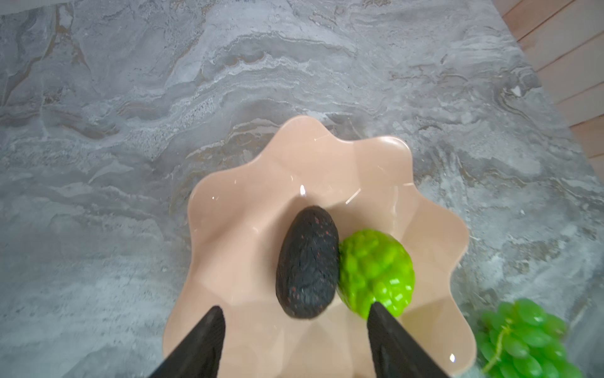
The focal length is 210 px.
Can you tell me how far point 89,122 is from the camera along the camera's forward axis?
204mm

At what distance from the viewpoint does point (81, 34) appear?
216 millimetres

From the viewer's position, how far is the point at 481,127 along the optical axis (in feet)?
1.05

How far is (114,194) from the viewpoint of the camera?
19.9 cm

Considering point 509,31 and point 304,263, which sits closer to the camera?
point 304,263

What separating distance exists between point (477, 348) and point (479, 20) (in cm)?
47.2

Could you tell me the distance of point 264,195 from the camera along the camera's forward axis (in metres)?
0.20

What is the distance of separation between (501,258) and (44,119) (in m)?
0.54

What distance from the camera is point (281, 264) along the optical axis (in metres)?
0.18

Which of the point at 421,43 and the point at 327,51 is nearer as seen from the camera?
the point at 327,51

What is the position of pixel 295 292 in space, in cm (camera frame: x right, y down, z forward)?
(0.0, 7.1, 16.5)

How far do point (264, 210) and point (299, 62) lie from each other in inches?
7.31

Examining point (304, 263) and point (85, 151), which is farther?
point (85, 151)

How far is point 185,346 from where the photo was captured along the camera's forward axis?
7.1cm

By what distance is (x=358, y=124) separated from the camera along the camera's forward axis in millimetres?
271

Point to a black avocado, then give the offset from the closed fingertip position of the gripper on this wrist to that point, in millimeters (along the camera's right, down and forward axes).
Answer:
[307,261], offset (10, 0, 77)

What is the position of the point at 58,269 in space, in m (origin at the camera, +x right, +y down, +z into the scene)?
(-0.203, 0.059, 0.180)

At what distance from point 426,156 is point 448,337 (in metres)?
0.20
